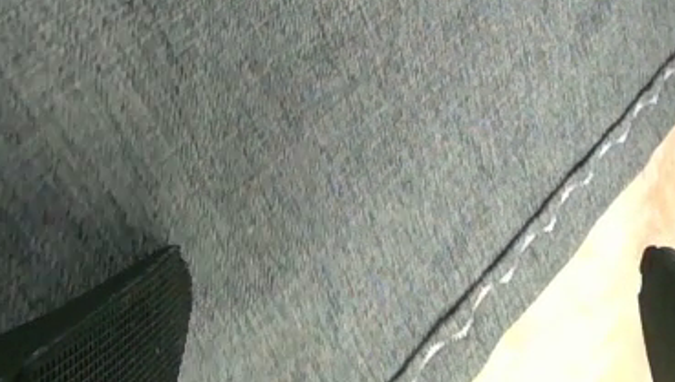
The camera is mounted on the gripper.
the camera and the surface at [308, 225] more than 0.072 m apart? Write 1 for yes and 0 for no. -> 1
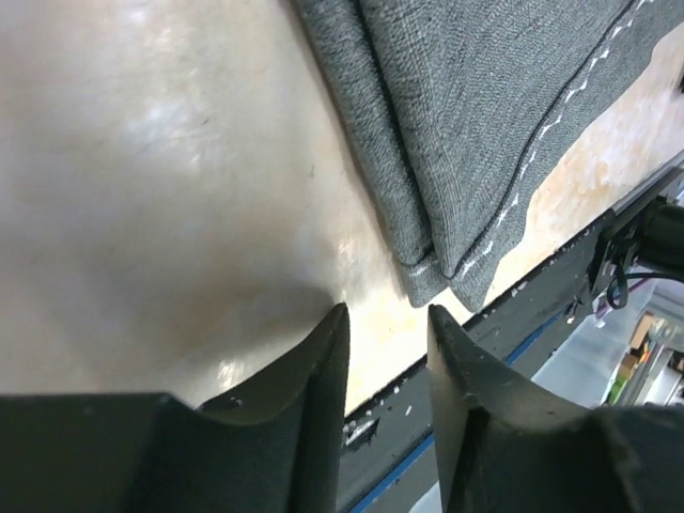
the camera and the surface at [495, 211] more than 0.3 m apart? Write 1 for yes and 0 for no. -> 0
